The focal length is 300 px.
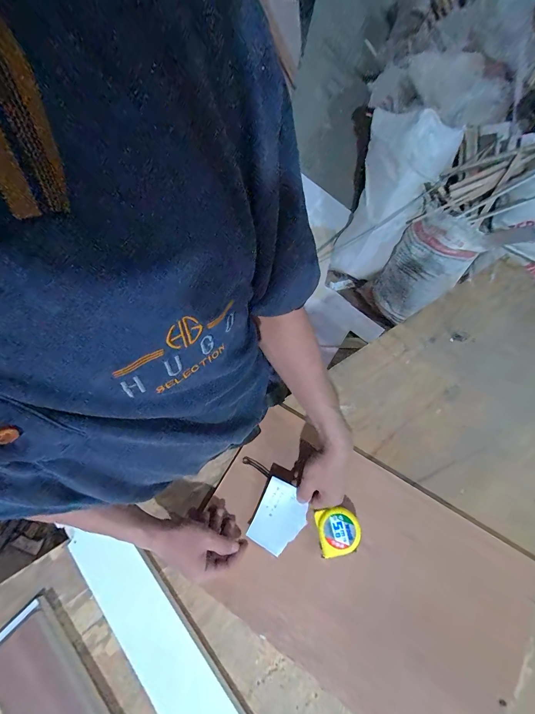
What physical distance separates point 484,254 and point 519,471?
93.2cm

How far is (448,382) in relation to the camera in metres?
0.577

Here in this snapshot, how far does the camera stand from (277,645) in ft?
1.480

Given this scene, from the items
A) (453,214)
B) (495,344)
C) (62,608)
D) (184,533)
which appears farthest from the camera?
(453,214)

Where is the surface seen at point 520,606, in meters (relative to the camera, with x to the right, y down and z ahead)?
(0.387, 0.382, 0.455)

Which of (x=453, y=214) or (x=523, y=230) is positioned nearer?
(x=523, y=230)

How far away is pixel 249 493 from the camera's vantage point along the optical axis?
51.3 centimetres

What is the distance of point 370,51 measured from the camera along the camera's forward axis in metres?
1.399

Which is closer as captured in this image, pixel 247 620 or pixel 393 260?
pixel 247 620

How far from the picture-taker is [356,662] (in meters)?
0.446

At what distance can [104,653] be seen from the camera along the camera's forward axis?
1.544ft

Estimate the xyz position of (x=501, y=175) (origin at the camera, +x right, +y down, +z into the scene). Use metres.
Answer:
(0.761, -0.590, 0.966)

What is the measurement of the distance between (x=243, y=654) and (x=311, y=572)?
5.99 inches

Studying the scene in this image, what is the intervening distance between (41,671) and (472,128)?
1.928 metres

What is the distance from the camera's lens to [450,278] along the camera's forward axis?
1164 millimetres

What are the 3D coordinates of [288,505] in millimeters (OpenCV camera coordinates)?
(33, 239, 480)

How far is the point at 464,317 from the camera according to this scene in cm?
60.6

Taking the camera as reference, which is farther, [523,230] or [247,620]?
[523,230]

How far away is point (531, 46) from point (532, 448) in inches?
44.28

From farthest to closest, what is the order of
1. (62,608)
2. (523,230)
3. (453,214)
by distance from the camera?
(453,214) > (523,230) > (62,608)

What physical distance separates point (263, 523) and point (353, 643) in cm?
22.3

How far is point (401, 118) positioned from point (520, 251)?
68.2cm

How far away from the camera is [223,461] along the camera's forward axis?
54.7 cm
